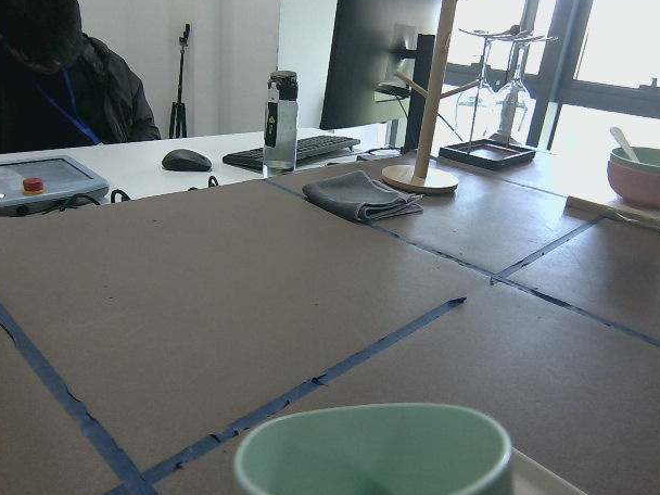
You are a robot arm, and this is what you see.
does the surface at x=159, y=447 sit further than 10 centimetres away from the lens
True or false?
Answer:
true
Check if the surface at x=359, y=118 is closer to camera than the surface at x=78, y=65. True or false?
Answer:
true
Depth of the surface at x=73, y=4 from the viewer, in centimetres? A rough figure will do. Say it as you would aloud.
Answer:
one hundred twenty-eight centimetres
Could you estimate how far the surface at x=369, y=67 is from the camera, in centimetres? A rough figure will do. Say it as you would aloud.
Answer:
one hundred five centimetres
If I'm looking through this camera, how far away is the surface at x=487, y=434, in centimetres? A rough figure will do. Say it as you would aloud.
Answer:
nineteen centimetres
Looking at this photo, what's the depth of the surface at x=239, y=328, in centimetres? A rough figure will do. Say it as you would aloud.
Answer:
forty centimetres
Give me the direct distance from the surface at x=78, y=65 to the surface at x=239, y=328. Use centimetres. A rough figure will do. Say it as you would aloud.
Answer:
one hundred twenty-six centimetres
